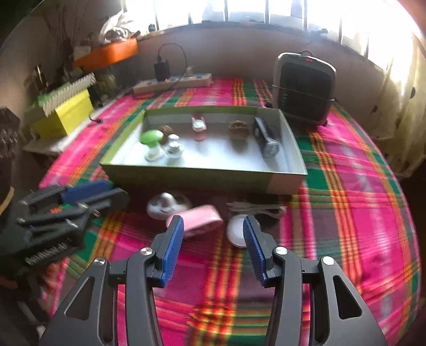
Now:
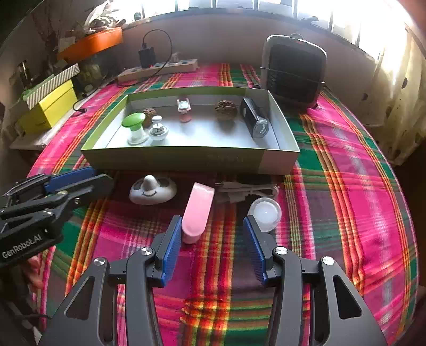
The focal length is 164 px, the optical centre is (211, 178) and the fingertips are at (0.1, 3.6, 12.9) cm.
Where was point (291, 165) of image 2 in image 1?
[298, 185]
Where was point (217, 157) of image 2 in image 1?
[229, 178]
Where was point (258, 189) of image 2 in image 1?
[266, 208]
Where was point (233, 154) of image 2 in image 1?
[244, 176]
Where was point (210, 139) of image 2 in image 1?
[223, 158]
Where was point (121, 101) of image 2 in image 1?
[138, 116]
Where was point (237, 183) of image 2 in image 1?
[246, 203]
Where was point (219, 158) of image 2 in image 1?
[231, 179]
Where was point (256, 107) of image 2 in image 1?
[267, 127]
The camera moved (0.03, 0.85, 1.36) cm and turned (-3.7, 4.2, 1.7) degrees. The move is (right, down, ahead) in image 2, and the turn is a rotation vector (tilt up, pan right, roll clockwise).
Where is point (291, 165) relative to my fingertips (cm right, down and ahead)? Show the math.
Same point in image 1: (298, 185)
Lens distortion: too large to triangulate
Depth ≈ 15.2 cm
Right of the camera ≈ 8.1 cm
Down from the camera ≈ -1.4 cm
From the fingertips = (right, down, depth) - fingertips = (8.1, -1.4, 15.2) - (0.1, 3.6, 12.9) = (8.0, -5.0, 2.3) cm
Would closing now pinch that exact spot? no
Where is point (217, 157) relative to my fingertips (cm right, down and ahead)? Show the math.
Same point in image 1: (229, 178)
Lens distortion: small
Without the rotation = (229, 178) rotated by (3.7, -4.2, -1.7) degrees = (217, 167)
Parallax in y = 167 - 157 = 10 px
Pixels from centre = 167 - 178 = -11 px
Depth = (focal length · move down - pixels from centre · move ahead) / parallax = (164 · 0.85 - (-11) · 1.36) / 10 = (139.4 - (-14.96)) / 10 = 154.36 / 10 = 15.4 cm
Right of the camera = (x - centre x) · depth / focal length = (217 - 211) · 15.4 / 164 = 0.6 cm
Down from the camera = (y - centre y) · depth / focal length = (157 - 178) · 15.4 / 164 = -2.0 cm
From the fingertips = (right, down, depth) - fingertips = (0.6, -2.0, 15.4) - (0.1, 3.6, 12.9) = (0.5, -5.6, 2.5) cm
Would closing now pinch that exact spot? no
